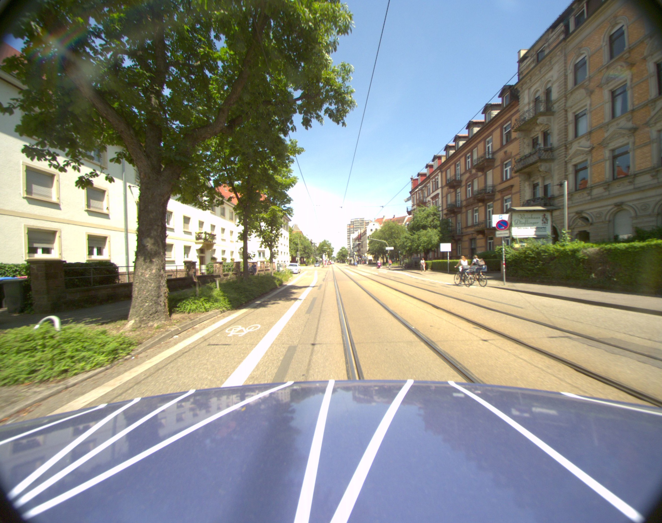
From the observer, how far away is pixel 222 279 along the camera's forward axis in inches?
714

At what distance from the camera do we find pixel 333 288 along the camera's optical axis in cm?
1311

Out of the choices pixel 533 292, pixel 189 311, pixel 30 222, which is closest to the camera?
pixel 189 311

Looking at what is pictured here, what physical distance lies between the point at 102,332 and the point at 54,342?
223 cm

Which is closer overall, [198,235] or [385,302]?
[385,302]

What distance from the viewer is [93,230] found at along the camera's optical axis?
14.3 metres

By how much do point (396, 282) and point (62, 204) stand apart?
65.0 feet

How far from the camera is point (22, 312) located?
287 inches

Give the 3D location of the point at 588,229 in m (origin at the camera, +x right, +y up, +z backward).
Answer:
(17.48, 2.38, -15.87)

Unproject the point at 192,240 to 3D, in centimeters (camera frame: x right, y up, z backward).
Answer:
(-1472, 246, -2456)

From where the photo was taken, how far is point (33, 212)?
11476mm

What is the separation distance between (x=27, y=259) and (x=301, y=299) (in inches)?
530

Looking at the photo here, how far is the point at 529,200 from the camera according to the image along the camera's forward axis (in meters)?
19.9

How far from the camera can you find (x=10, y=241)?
10643 millimetres

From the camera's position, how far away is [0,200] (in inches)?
406

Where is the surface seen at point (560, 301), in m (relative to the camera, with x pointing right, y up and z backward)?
(8.37, -1.36, -8.53)

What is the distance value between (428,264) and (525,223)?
14.9 metres

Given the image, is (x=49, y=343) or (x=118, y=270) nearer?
(x=49, y=343)

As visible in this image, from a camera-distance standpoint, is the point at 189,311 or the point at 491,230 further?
the point at 491,230

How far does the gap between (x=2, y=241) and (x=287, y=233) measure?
3564 centimetres

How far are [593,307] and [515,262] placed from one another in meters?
7.59

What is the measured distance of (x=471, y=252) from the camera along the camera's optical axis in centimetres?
2928

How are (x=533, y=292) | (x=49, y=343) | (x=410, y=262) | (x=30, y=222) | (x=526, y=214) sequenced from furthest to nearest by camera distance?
(x=410, y=262) → (x=526, y=214) → (x=30, y=222) → (x=533, y=292) → (x=49, y=343)
